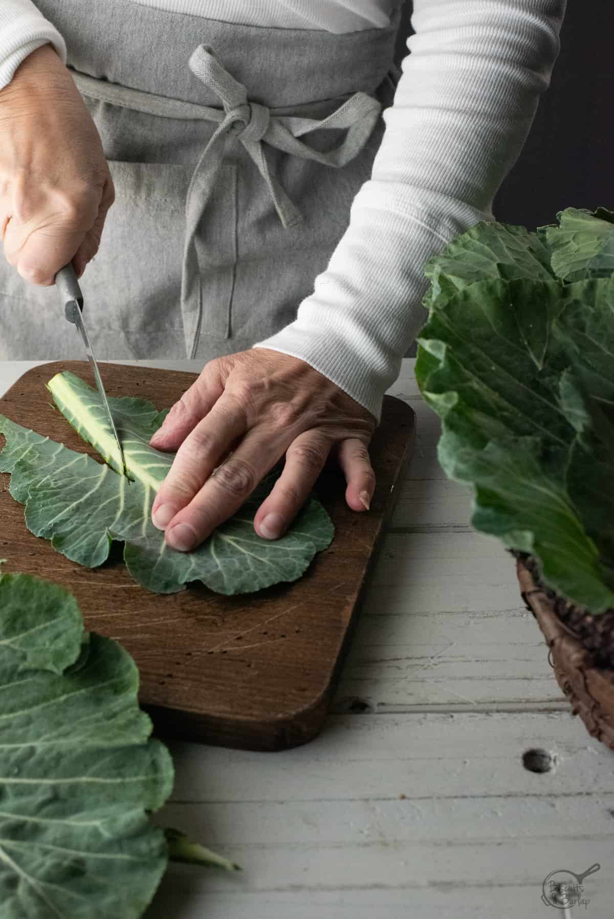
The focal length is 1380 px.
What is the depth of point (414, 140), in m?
1.12
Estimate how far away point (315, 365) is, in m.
1.07
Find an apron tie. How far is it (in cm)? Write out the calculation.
Position in the image: (214, 153)
Opposite edges: (186, 351), (263, 106)
Size in the image = √((263 − 186)² + (351 − 106)²) = 257 px
True size ≈ 23.5 cm
Depth = focal length × true size / size in the image = 1380 × 23.5 / 257 = 126.2 cm
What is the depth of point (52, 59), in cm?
113.3
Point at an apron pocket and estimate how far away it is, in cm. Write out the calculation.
Position in the image: (139, 256)
Opposite edges: (130, 348), (154, 163)
Size in the image = √((154 − 130)² + (348 − 163)²) = 187 px
True size ≈ 18.1 cm
Depth = focal length × true size / size in the image = 1380 × 18.1 / 187 = 133.6 cm
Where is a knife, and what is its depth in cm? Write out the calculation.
Position in the image: (75, 317)
Opposite edges: (64, 266), (127, 475)
Size in the image = √((127 − 64)² + (475 − 266)²) = 218 px
True size ≈ 17.4 cm
Depth = focal length × true size / size in the image = 1380 × 17.4 / 218 = 110.1 cm
